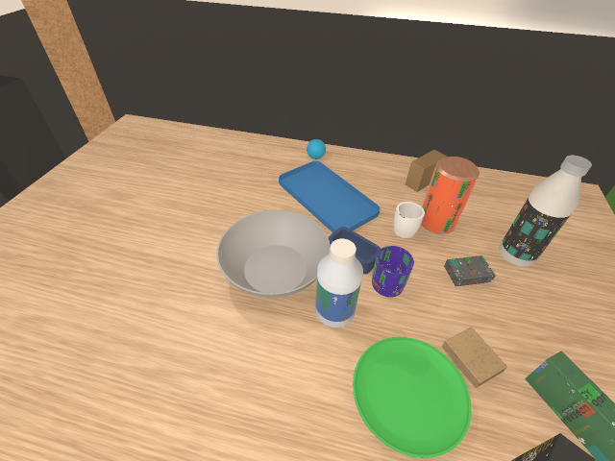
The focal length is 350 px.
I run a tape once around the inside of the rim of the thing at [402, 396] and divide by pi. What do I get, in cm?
13.2
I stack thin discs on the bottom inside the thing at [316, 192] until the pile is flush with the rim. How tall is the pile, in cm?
1.1
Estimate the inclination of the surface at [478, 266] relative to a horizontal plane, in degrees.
0
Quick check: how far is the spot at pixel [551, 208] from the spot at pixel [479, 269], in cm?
12.8
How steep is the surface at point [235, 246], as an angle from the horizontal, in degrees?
54
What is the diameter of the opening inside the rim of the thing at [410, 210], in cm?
3.9
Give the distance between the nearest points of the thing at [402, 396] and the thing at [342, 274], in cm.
4.5
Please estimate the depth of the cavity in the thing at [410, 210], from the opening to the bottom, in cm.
4.3
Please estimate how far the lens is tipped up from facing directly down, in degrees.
45
